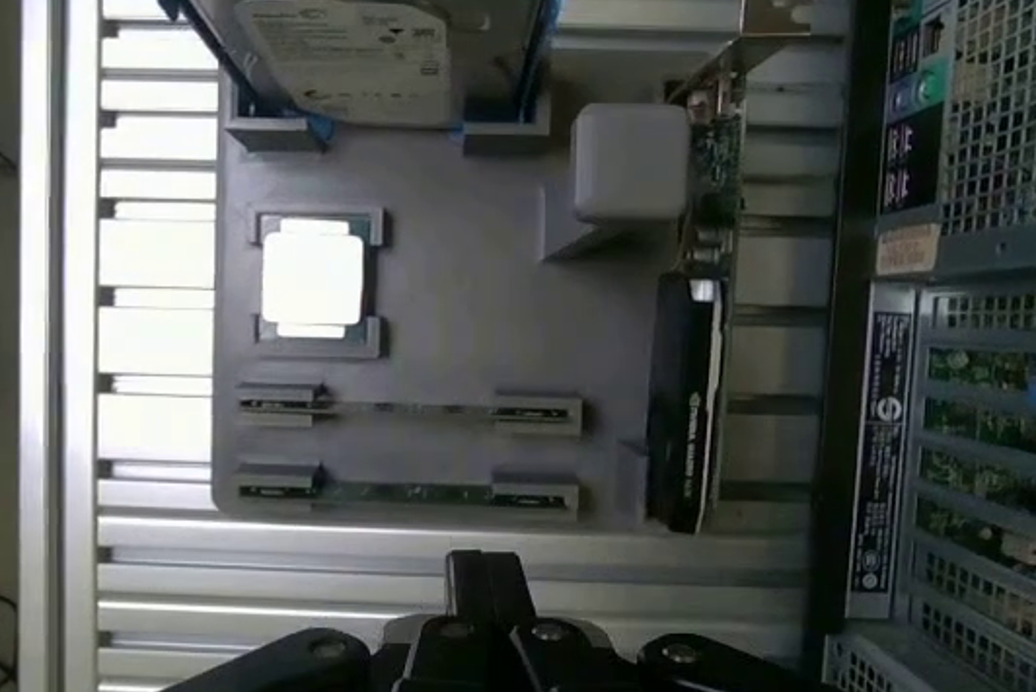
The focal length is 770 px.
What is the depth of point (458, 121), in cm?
31.5
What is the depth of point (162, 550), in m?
0.356
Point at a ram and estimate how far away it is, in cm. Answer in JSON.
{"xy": [411, 496], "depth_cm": 33.8}
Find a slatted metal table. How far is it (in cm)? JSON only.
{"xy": [158, 568], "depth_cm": 35.5}
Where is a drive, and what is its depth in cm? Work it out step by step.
Pixel: (365, 32)
Endpoints: (215, 31), (534, 31)
Apparent size = 534 − 215 = 319 px
True size ≈ 9.6 cm
Depth = focal length × true size ÷ apparent size = 770 × 9.6 ÷ 319 = 23.2 cm
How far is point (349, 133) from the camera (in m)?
0.331
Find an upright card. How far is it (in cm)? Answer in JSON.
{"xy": [692, 392], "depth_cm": 26.0}
